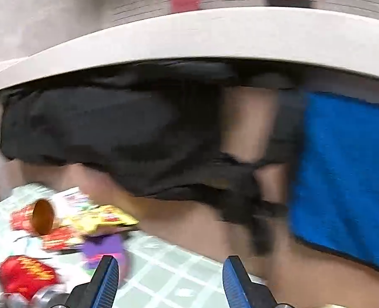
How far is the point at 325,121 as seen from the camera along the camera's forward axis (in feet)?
0.73

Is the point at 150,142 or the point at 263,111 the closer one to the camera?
the point at 263,111

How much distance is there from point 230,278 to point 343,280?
252 mm

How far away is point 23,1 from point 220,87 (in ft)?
3.15

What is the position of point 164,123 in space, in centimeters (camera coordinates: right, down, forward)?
(-2.9, -3.7, 30.9)

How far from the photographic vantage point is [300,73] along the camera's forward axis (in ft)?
0.75

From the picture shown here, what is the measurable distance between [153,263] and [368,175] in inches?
12.12

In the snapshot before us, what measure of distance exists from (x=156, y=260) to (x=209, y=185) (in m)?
0.14

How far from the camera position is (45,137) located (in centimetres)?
49.4

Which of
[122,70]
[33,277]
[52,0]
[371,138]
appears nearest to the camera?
[371,138]

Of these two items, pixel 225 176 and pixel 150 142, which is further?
pixel 150 142

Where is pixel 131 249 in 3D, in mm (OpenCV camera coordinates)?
(-92, 150, 383)

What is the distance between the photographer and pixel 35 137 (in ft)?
1.66

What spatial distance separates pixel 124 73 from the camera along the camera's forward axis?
32.7 cm

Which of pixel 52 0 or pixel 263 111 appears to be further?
pixel 52 0

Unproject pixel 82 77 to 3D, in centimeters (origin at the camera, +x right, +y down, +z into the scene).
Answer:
(-17.3, -13.4, 39.1)

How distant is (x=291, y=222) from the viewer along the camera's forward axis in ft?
0.87

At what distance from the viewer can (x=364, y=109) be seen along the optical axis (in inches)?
7.86

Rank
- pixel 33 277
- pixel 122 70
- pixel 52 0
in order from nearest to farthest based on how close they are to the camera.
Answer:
pixel 33 277
pixel 122 70
pixel 52 0

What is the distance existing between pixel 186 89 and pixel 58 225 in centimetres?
32.9

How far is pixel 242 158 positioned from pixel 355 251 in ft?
0.56

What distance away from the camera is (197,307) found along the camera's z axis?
0.909ft

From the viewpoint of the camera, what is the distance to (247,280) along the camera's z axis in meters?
0.09
